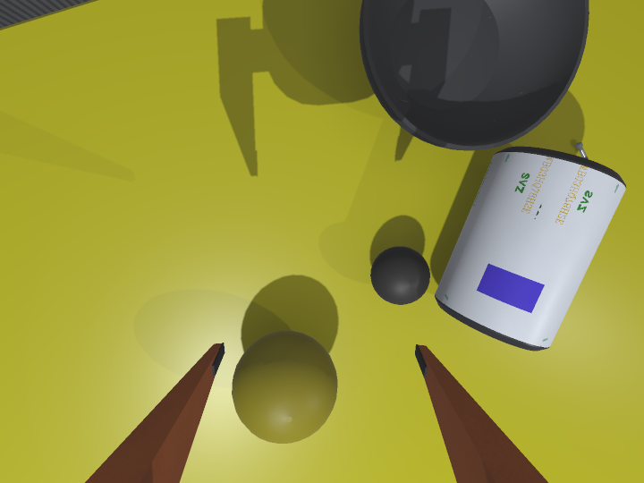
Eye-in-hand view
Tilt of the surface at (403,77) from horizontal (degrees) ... 0°
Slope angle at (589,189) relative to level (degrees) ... 9°
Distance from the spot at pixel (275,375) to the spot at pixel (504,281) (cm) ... 14cm
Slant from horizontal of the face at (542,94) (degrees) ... 73°
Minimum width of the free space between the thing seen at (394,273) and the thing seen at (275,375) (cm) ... 5cm
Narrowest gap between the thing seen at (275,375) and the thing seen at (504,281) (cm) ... 8cm
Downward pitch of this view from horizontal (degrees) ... 75°
